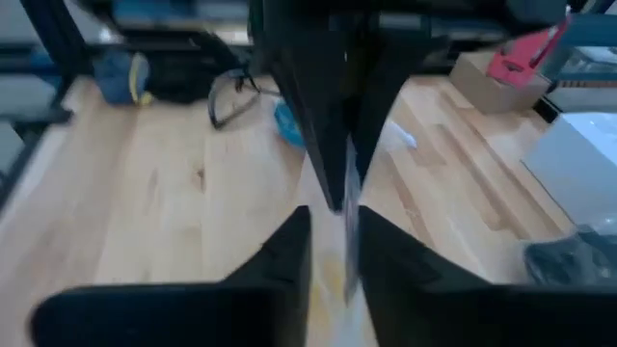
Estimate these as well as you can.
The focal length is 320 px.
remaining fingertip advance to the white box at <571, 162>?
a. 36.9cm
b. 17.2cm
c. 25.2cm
c. 25.2cm
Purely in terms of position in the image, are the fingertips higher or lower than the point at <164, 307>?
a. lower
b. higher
b. higher
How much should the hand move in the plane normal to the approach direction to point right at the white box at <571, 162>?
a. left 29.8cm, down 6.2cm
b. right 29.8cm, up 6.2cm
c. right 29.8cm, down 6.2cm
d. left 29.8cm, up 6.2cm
c. right 29.8cm, down 6.2cm
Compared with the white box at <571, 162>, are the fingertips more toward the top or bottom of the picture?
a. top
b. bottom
b. bottom
